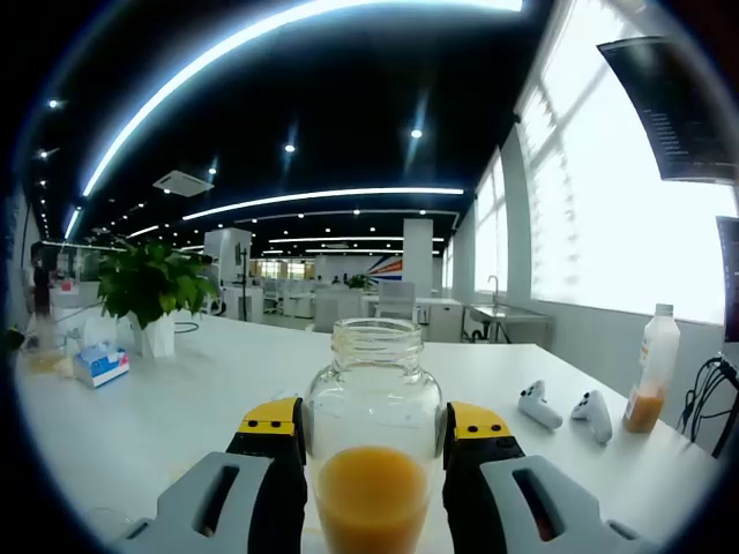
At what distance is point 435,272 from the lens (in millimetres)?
5096

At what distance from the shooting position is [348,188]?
12.967 ft

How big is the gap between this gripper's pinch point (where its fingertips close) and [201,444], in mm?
307

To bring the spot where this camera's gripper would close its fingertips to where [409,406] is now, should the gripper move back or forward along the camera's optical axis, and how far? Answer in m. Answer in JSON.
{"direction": "back", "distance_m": 0.045}

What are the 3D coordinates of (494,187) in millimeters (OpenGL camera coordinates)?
(1488, 1287, -2773)

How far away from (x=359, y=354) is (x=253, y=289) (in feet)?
15.320

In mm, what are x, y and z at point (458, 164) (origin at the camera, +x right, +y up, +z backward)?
(1185, 1844, -3259)

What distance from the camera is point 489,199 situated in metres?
3.090

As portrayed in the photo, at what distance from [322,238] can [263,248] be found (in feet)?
4.316

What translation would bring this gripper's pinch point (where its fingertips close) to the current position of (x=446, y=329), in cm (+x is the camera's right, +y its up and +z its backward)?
(77.3, -46.6, -270.6)

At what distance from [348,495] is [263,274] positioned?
515.4cm

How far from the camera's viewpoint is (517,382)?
0.480 m

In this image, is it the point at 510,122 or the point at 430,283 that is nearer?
the point at 510,122

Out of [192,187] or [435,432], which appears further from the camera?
[192,187]

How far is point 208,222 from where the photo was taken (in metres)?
4.562

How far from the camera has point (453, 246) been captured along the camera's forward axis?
15.992 feet

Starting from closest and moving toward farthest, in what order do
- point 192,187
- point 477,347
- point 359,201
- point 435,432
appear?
point 435,432 → point 477,347 → point 192,187 → point 359,201

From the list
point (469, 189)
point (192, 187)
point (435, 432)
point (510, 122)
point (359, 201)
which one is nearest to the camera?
point (435, 432)

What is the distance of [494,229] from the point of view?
2856 millimetres

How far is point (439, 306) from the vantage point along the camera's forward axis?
2894 mm

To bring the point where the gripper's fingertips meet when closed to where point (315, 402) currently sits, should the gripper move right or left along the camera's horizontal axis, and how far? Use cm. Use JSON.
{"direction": "left", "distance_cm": 3.7}

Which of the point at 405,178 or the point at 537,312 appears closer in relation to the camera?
the point at 537,312

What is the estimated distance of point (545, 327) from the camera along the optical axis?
4.681 feet

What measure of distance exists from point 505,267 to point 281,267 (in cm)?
404.6

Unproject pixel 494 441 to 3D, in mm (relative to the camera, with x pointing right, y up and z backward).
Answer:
(40, -54, -66)

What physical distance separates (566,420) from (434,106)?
2.948 m

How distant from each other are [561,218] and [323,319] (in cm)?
226.0
